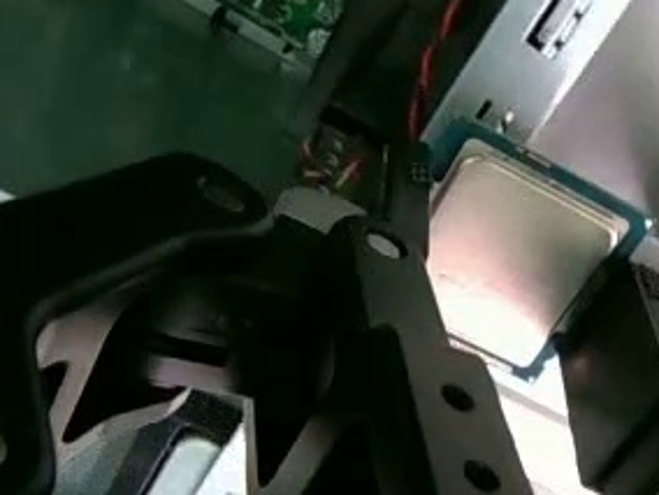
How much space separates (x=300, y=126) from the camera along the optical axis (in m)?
0.17

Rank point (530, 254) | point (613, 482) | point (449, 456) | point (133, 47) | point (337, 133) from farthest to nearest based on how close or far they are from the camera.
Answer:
1. point (133, 47)
2. point (337, 133)
3. point (530, 254)
4. point (613, 482)
5. point (449, 456)

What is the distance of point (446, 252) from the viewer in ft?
0.50

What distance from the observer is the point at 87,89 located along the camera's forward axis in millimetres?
238

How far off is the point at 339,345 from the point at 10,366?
3.8cm

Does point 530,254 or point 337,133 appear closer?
point 530,254

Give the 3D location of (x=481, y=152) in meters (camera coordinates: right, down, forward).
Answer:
(0.024, -0.015, 0.142)

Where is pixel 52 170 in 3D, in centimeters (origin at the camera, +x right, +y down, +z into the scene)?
(-5.7, -1.6, 20.2)

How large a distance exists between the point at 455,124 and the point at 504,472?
74mm

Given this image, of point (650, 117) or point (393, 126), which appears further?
point (650, 117)

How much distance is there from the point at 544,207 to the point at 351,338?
2.25 inches

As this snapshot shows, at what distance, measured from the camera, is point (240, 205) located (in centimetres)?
11.1

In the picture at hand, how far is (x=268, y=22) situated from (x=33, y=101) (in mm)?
109

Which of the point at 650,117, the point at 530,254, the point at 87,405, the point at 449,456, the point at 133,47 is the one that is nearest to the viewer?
the point at 449,456

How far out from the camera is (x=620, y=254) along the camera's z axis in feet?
0.48

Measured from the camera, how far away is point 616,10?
0.14 metres

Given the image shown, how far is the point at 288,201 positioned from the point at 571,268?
53mm

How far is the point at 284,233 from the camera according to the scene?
11.9cm

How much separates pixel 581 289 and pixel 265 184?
0.11 m

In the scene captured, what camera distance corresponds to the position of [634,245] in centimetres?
14.6

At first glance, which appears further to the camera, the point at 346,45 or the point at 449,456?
the point at 346,45

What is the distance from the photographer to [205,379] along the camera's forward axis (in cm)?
11.1

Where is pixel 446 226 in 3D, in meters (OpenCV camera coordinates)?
(0.019, -0.003, 0.149)
